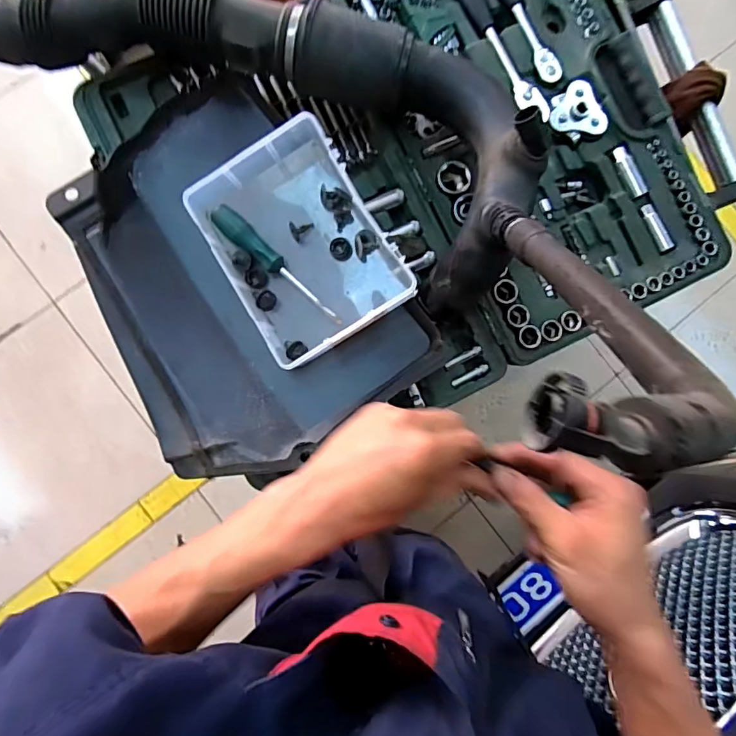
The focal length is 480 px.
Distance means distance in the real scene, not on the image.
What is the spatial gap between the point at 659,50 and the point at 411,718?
888 millimetres

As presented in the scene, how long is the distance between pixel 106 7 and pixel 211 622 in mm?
604

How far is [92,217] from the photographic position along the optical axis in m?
0.495

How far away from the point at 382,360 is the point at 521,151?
26.7 centimetres

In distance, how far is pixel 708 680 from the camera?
65.3 centimetres

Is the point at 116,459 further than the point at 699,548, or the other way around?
the point at 116,459

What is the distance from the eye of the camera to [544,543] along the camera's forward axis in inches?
12.61

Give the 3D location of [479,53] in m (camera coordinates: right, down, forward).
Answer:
(0.142, -0.401, 0.603)

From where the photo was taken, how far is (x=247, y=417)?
52.5cm

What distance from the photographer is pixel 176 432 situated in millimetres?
495

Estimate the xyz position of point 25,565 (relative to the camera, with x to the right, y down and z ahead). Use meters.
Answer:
(-0.896, 0.515, 1.271)

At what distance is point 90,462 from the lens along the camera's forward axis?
1.318m

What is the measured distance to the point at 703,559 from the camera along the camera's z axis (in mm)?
791

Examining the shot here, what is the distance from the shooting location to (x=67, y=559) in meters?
1.257

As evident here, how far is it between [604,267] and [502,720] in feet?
1.713

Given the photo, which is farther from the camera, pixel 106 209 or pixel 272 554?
pixel 106 209

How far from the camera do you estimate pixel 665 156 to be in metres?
0.606

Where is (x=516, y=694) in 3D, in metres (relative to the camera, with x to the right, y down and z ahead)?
(0.085, 0.187, 0.281)

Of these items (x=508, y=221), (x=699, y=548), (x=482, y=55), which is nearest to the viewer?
(x=508, y=221)

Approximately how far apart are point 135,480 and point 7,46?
1.102 m

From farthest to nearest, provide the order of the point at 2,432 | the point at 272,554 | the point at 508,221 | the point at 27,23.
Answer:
the point at 2,432, the point at 27,23, the point at 508,221, the point at 272,554

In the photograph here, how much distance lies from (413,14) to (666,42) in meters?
0.388

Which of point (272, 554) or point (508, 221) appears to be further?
point (508, 221)
